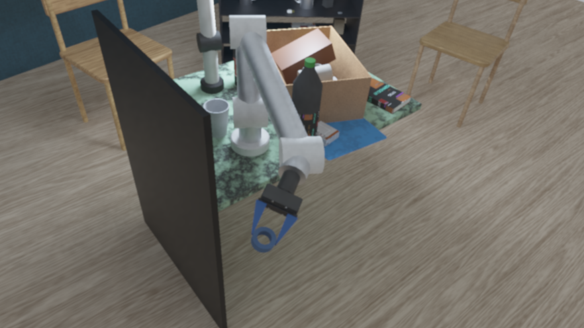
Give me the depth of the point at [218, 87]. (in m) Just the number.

1.60

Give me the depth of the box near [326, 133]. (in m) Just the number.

1.43

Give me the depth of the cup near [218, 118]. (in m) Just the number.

1.35

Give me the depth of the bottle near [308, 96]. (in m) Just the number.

1.24

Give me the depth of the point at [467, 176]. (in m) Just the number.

2.40

